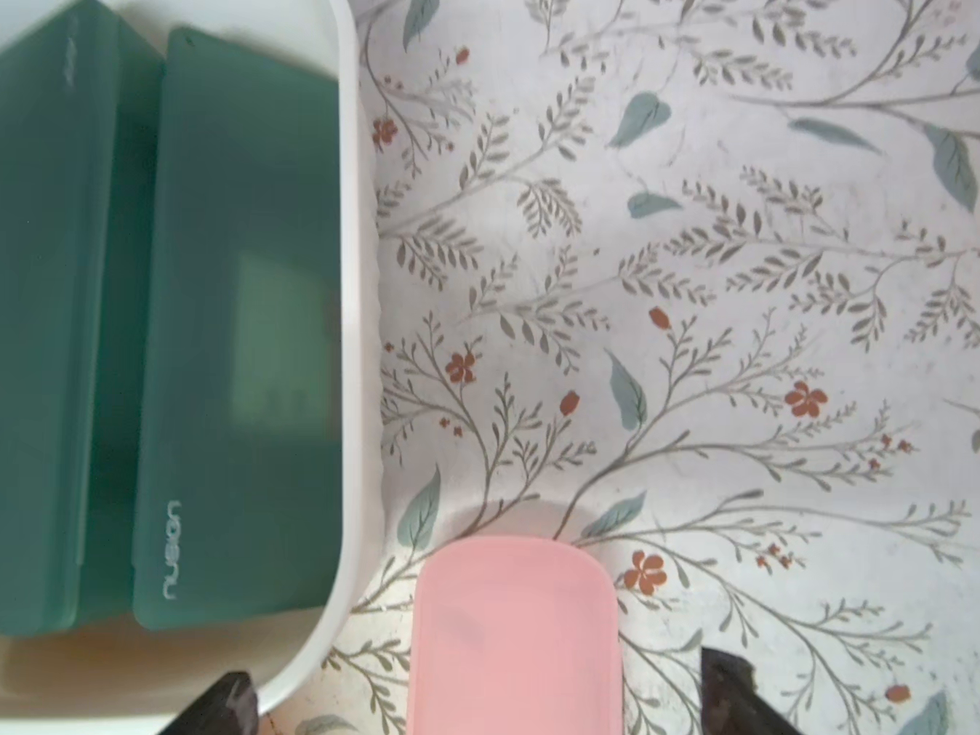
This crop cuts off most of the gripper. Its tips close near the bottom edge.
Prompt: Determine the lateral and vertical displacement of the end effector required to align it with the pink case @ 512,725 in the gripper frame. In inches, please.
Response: right: 0.5 in, down: 3.5 in

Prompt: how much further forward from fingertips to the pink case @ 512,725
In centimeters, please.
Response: 5.5 cm

